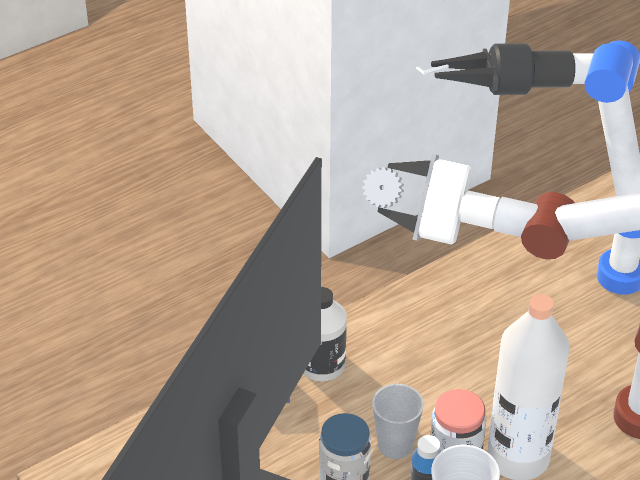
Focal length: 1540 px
[request] How much distance separates the camera from the jar @ (344,448)? Reply in plain English.
[reply] 202cm, roughly.
[request] What's the depth to the bottle @ (424,457)? Reply in plain English.
[reply] Depth: 205cm.
[request] What's the distance from my viewpoint to the gear @ (389,187)? Reply in plain English.
[reply] It's 207cm away.
[request] Less than 300cm from the camera: is that where the surface at (517,372) is? (Y/N)
[reply] Y.
[request] At what distance from the camera does the surface at (598,279) appear? Reply in plain English.
[reply] 238cm from the camera.
